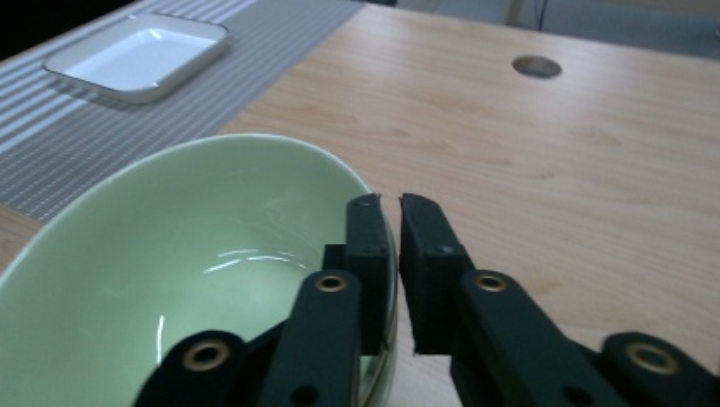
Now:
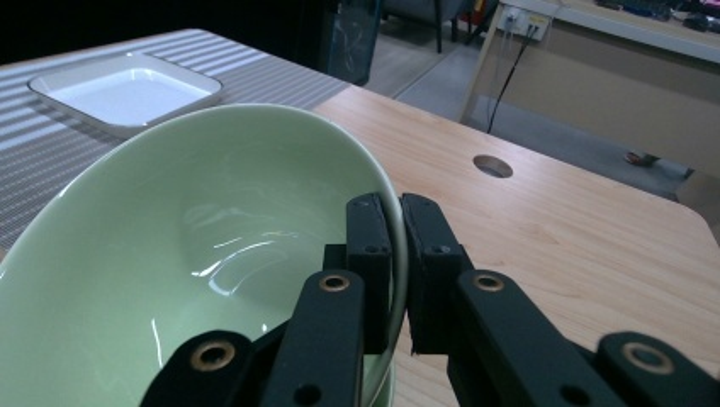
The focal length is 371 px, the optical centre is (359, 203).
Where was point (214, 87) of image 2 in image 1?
[220, 34]
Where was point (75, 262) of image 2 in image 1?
[50, 229]
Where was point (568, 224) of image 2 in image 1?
[633, 120]
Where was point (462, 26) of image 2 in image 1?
out of view
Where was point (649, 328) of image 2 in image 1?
out of view
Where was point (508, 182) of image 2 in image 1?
[557, 82]
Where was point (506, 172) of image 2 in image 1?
[554, 71]
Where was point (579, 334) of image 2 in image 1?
[649, 244]
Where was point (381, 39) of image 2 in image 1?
out of view
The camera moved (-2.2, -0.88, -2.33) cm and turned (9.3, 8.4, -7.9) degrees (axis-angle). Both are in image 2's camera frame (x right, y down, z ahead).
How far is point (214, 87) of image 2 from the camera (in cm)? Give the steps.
Match in image 1: (220, 34)
Lens distortion: small
Corrected for the turn = (220, 34) rotated by (-9.3, -8.4, 7.9) degrees = (187, 74)
Shift in x = 187 - 214 = -27 px
Pixels from centre = 187 - 359 = -172 px
Depth = (focal length * move right - pixels from centre * move ahead) / shift = (371 * (-2.2) - (-172) * (-2.33)) / (-27) = (-816.2 - 400.76) / (-27) = -1216.96 / (-27) = 45.1 cm
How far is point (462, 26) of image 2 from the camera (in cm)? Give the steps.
Match in image 1: out of view, so can't triangulate
Depth ~ 361.0 cm
